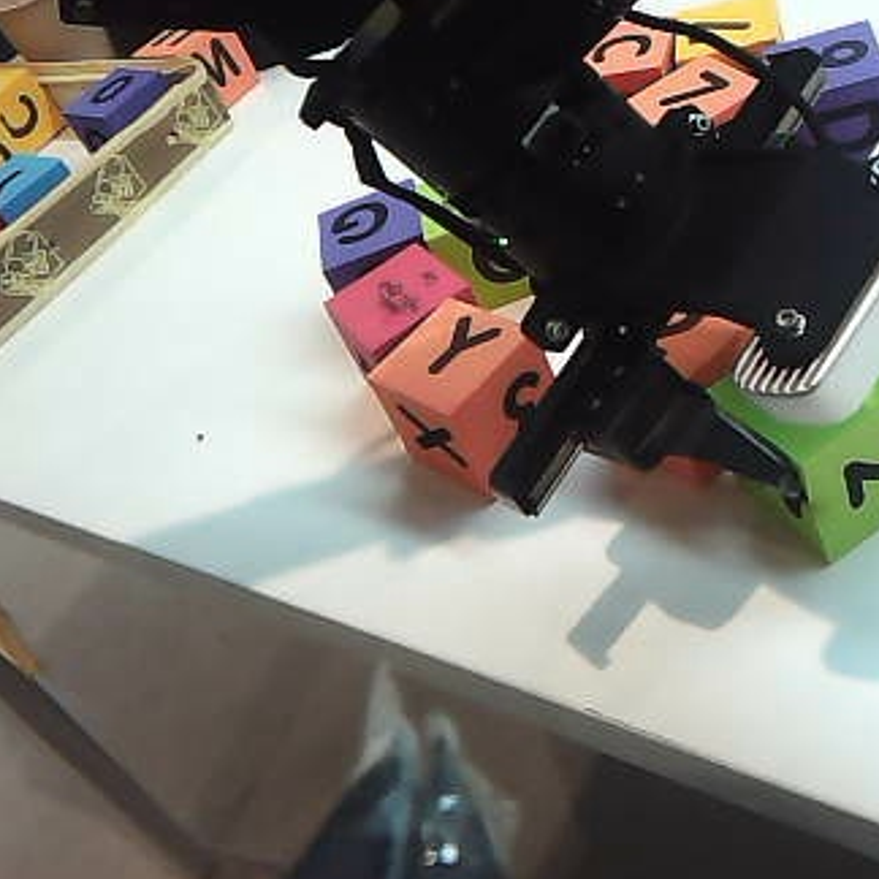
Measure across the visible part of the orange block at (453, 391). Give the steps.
Real size ~ 6.9 cm
Endpoints: (418, 459), (495, 312)
Apparent size = sqrt((495 - 418)**2 + (459 - 312)**2) = 166 px
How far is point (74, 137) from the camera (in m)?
0.894
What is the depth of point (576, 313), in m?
0.362
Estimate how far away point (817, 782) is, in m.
0.357
